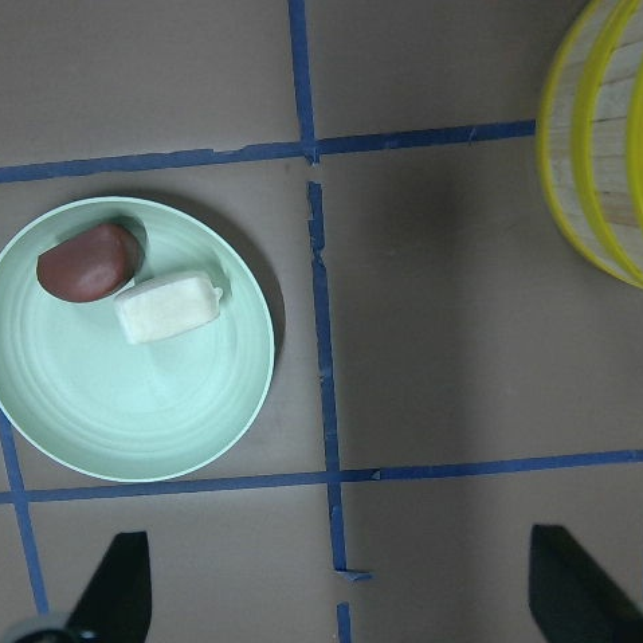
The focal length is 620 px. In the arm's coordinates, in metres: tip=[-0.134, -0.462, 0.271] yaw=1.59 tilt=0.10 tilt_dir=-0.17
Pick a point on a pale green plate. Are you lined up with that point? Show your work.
Pale green plate: at (120, 411)
Where the gripper would land: (314, 319)
Error right in the picture ≈ -0.142 m
Error up in the picture ≈ -0.064 m
Picture right, in the arm's axes = (cos(yaw), sin(yaw)) = (cos(1.59), sin(1.59)) = (-0.019, 1.000)
Picture up, in the arm's axes = (-sin(yaw), cos(yaw)) = (-1.000, -0.019)
Move = error right × picture right + error up × picture up = -0.142 × (-0.019, 1.000) + (-0.064) × (-1.000, -0.019) = (0.067, -0.141) m
Goal = tip + move = (-0.134, -0.462) + (0.067, -0.141) = (-0.067, -0.603) m
Distance to move = √(0.067² + (-0.141)²) = 0.156 m
Lined up (within 0.02 m)? 0.156 ≥ 0.02, so no
